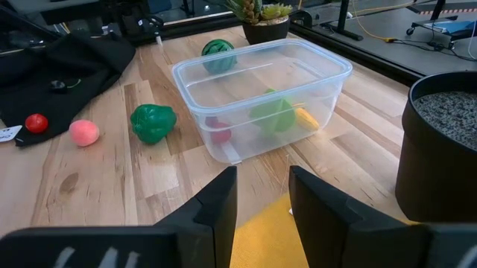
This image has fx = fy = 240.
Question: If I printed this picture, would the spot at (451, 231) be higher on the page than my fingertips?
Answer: No.

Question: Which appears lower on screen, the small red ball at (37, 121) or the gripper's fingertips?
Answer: The gripper's fingertips are lower in the picture.

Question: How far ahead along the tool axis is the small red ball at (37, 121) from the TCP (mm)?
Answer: Approx. 219 millimeters.

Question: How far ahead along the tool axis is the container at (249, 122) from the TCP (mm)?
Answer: Approx. 123 millimeters.

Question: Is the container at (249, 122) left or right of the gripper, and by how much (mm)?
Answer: Estimate: 3 millimeters left.

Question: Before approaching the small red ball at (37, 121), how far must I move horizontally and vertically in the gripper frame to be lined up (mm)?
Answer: Move the gripper 290 millimeters left and 43 millimeters down.

